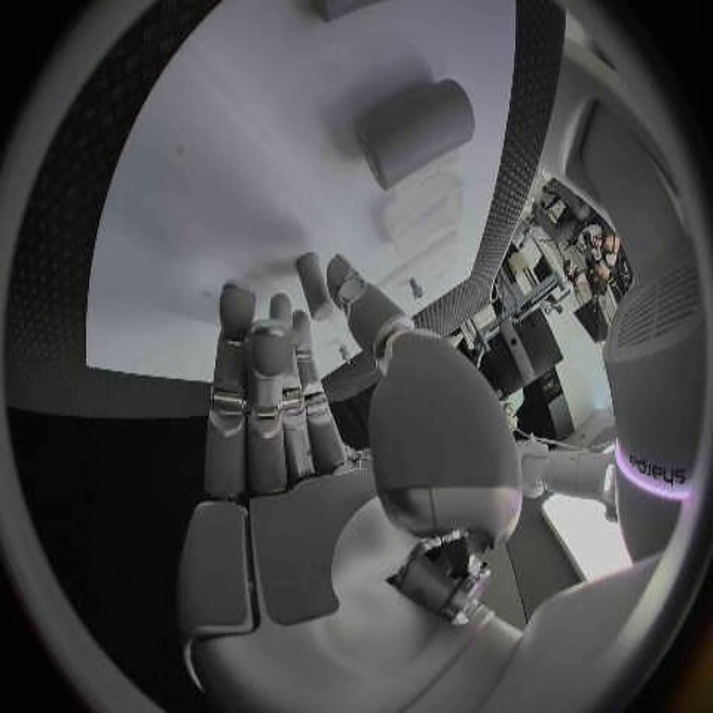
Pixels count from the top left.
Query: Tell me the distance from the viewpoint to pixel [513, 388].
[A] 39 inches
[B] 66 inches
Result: [A]
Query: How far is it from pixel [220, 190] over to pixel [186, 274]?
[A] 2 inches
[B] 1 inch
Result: [A]
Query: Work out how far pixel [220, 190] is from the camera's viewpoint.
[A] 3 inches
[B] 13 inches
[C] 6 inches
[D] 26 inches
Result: [A]
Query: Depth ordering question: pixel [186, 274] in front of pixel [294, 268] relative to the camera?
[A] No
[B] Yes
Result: [B]
